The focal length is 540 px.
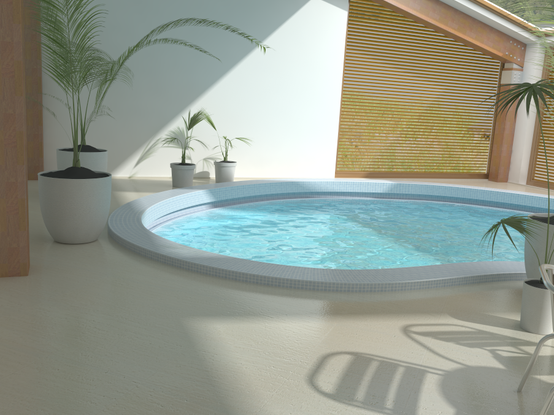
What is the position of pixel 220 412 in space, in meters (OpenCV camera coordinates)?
(-0.26, 0.95, 2.54)

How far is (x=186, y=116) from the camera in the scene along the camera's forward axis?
31.9 ft

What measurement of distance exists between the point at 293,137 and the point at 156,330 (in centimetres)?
755

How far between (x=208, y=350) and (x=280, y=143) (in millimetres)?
7621

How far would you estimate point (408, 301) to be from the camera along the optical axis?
4146mm

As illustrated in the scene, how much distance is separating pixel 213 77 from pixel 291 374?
7.67 metres

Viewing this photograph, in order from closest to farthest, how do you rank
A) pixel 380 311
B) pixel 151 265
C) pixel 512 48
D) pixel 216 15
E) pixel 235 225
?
pixel 380 311 → pixel 151 265 → pixel 235 225 → pixel 216 15 → pixel 512 48

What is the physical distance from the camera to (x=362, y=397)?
2729mm

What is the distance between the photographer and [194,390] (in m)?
2.71

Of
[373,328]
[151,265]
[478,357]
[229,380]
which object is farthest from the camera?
[151,265]

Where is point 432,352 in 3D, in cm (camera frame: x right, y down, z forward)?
(95, 88, 329)

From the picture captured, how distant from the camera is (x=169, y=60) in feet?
31.0

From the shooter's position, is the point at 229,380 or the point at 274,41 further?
the point at 274,41

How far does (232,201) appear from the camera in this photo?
29.7ft

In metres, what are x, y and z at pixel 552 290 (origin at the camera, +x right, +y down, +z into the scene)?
(1.18, 0.36, 2.30)

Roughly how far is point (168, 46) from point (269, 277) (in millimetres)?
6327

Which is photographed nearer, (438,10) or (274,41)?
(274,41)

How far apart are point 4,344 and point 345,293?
93.1 inches

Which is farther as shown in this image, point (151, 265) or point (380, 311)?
point (151, 265)

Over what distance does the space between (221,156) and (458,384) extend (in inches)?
303

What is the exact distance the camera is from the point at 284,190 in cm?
974

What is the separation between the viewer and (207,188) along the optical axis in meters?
8.43

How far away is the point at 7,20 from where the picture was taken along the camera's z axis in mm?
3865
